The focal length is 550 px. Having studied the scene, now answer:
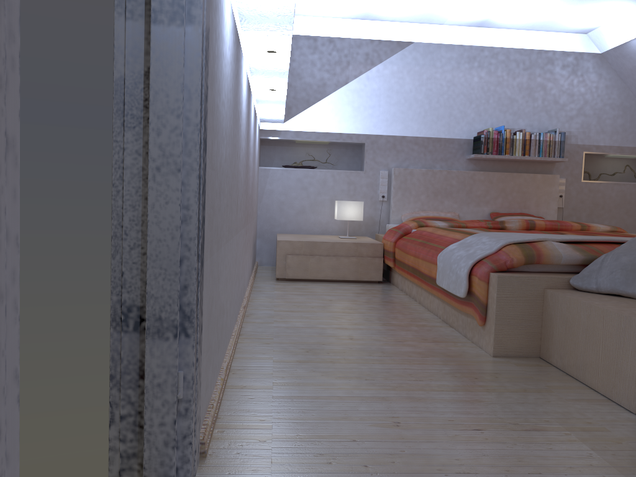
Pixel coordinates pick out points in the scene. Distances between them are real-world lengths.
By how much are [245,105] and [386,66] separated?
285 cm

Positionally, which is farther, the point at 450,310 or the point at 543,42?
the point at 543,42

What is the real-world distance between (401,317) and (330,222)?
2.29 m

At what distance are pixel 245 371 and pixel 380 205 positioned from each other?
11.6ft

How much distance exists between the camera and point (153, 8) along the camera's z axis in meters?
1.15

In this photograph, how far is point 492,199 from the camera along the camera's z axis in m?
5.35

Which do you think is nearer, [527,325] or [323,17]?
[527,325]

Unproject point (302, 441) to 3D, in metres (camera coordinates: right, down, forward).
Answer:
(-0.04, 0.55, 1.48)

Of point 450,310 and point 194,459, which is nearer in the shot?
point 194,459

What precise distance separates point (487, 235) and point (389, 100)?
9.00 feet

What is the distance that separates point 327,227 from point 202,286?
13.4 ft

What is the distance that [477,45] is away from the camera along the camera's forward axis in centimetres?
533

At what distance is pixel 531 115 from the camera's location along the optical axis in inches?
213

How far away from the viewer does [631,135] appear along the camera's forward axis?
5511 millimetres

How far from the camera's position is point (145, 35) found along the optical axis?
1189mm

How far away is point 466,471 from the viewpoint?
4.42 feet

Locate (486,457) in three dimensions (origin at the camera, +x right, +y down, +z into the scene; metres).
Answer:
(0.44, 0.57, 1.43)

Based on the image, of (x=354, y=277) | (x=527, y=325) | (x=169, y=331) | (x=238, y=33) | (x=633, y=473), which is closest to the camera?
(x=169, y=331)

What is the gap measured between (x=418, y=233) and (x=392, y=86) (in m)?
2.02

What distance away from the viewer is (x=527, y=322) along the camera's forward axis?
7.86ft

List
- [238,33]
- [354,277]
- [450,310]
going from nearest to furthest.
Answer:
[238,33], [450,310], [354,277]

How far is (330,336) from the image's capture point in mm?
2647

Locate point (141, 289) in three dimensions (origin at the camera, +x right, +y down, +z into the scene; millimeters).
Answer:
(-392, 113, 1226)
